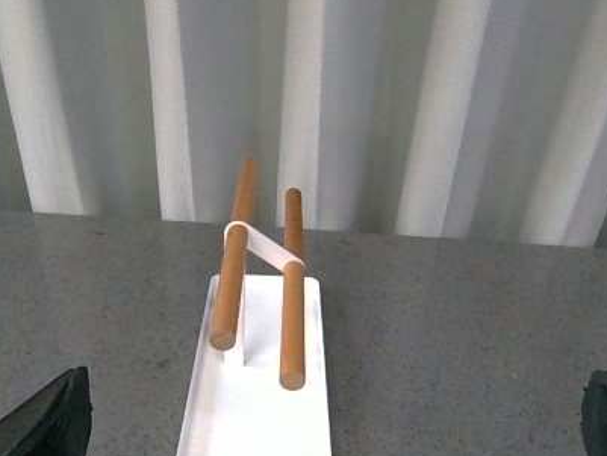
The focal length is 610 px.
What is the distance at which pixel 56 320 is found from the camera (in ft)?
1.766

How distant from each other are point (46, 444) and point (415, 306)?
0.539 meters

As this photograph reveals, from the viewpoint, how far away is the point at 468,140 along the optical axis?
0.666 meters

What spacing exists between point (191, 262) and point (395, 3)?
336 mm

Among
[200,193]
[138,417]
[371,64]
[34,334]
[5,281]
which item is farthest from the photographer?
[200,193]

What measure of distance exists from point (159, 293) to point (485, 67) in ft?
1.297

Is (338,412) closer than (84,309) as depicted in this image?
Yes

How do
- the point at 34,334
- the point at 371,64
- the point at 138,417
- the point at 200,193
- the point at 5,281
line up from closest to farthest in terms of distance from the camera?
the point at 138,417 < the point at 34,334 < the point at 5,281 < the point at 371,64 < the point at 200,193

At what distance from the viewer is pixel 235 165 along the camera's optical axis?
71.7 cm

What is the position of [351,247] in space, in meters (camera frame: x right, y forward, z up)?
(0.055, 0.693, -0.023)

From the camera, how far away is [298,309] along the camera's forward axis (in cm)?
39.3

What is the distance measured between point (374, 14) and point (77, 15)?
30.3 centimetres

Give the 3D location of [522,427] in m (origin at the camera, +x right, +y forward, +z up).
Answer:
(0.169, 0.463, -0.154)

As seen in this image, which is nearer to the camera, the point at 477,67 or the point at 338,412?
the point at 338,412

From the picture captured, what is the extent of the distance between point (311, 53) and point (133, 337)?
0.325 m

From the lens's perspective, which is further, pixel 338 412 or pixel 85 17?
pixel 85 17

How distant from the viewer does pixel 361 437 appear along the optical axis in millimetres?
442

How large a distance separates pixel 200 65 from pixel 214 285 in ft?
0.745

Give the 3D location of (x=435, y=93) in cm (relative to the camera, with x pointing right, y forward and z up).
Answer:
(13.5, 64.0, 13.8)

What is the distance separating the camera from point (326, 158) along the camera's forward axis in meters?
0.675

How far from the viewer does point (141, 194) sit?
747 mm

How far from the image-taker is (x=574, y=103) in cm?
66.7

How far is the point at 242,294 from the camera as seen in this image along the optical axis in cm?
39.5
